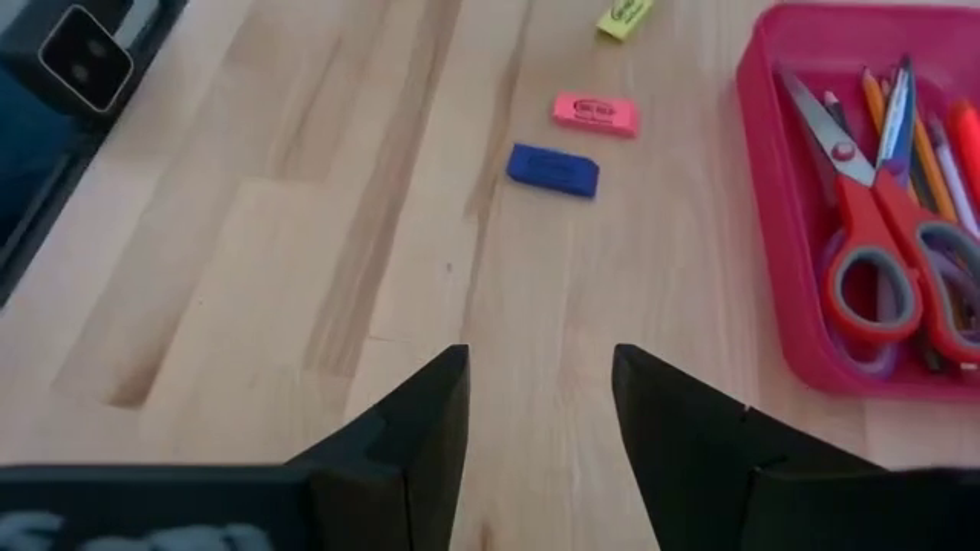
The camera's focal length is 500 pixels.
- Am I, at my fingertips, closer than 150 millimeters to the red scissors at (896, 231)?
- no
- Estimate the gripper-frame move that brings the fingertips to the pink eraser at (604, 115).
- right: 53 millimeters, then up: 44 millimeters, then forward: 206 millimeters
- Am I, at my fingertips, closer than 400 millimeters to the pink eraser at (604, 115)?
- yes
